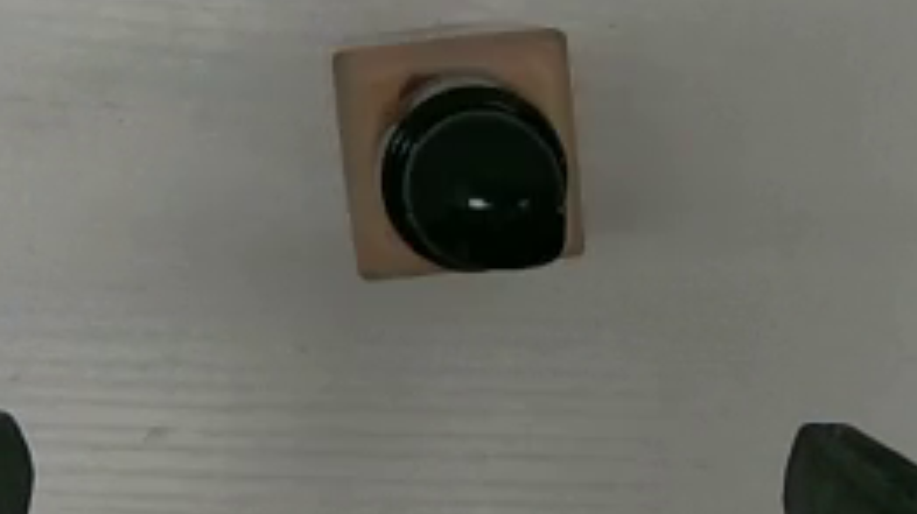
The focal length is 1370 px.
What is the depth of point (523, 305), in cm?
25.1
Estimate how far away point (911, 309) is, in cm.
25.5
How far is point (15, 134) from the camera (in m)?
0.24
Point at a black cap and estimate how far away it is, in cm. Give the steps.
Pixel: (474, 155)
Opposite edges: (476, 82), (476, 270)
Span in pixels = 270 - 82 = 188 px
Real span ~ 2.1 cm
Distance from the camera = focal length * real span / span in pixels = 1370 * 2.1 / 188 = 15.3 cm
